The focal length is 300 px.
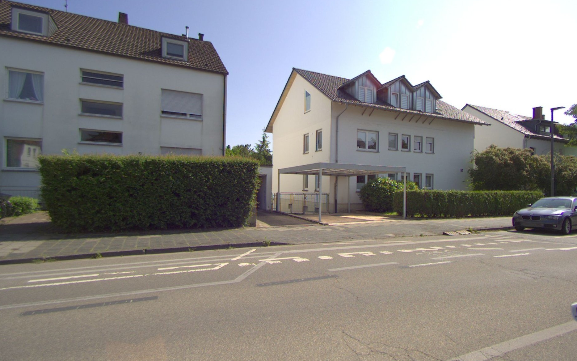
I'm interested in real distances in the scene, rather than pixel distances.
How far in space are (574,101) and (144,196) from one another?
3683cm

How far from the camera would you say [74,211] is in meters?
8.97

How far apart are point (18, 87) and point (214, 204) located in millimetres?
11321

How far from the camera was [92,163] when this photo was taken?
9.00 meters

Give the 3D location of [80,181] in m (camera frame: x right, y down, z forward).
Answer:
(-6.04, 0.02, 8.88)

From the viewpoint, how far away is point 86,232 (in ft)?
27.8

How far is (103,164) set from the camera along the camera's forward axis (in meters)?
8.99

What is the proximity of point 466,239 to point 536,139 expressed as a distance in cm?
2839

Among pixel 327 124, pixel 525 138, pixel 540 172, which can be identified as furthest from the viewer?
pixel 525 138

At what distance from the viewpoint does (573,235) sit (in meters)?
10.0

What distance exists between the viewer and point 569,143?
29.8m

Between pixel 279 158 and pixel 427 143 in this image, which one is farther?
pixel 279 158

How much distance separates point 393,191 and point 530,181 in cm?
1617

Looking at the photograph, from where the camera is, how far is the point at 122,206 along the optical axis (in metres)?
9.40

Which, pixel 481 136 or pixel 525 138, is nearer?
pixel 525 138

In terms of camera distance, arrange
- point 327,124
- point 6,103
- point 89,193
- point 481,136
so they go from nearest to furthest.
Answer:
point 89,193, point 6,103, point 327,124, point 481,136

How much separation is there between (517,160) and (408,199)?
12217 mm

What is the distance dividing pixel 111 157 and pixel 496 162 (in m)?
24.6

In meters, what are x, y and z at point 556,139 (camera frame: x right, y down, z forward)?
(27.48, -4.02, 30.99)

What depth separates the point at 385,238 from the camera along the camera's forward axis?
29.9 ft

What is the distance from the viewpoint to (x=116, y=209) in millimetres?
9352

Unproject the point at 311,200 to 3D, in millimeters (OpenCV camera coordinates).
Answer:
(1689, 1391, 22013)

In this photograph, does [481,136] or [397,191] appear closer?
[397,191]
